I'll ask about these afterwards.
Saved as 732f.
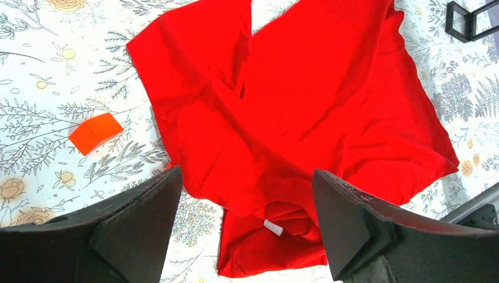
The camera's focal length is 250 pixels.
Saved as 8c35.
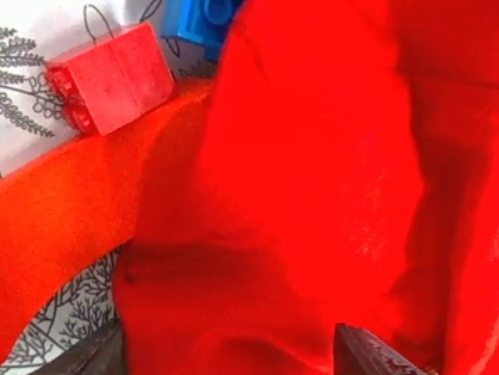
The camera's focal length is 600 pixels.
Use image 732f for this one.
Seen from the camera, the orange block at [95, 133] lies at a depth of 0.257 metres.
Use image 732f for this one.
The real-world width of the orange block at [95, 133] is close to 0.029 metres.
